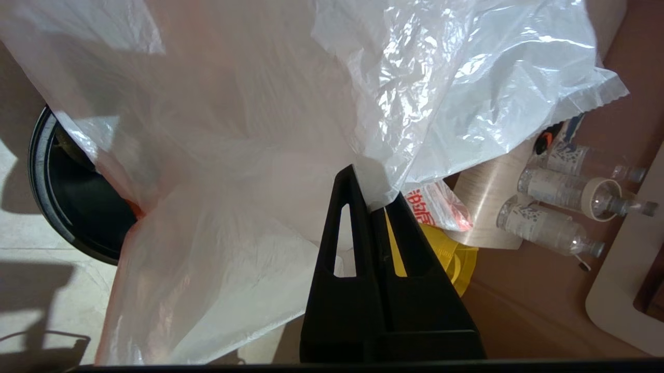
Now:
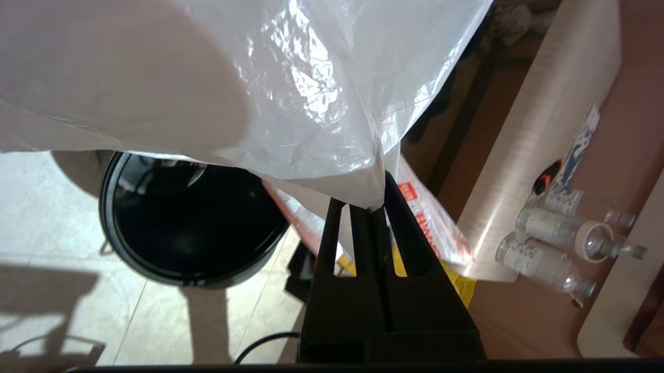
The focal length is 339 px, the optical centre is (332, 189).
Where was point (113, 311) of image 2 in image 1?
[94, 302]
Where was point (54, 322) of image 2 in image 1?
[31, 317]
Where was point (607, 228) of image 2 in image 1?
[615, 184]
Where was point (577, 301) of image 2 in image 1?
[584, 264]
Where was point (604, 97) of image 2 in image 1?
[609, 45]
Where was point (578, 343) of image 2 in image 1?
[586, 306]
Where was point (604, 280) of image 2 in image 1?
[613, 239]
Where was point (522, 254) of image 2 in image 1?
[525, 218]
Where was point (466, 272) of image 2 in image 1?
[465, 240]
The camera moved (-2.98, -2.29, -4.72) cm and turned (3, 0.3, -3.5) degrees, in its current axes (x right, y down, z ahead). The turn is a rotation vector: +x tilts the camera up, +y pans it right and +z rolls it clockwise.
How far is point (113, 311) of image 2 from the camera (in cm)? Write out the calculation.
Match in image 1: (94, 302)
Lens distortion: small
Corrected for the turn = (94, 302) rotated by (-3, -0.3, 3.5) degrees = (80, 307)
Shift in x = 80 - 113 = -33 px
Pixels from centre = 80 - 332 = -252 px
Depth = (focal length * move right - pixels from centre * move ahead) / shift = (339 * (-2.98) - (-252) * (-4.72)) / (-33) = (-1010.22 - 1189.44) / (-33) = -2199.66 / (-33) = 66.7 cm
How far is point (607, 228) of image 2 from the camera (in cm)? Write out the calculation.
Match in image 1: (615, 184)
Lens distortion: small
Corrected for the turn = (615, 184) rotated by (-3, -0.3, 3.5) degrees = (612, 219)
Shift in y = 219 - 228 = -9 px, too small to triangulate
Depth ~ 68.2 cm
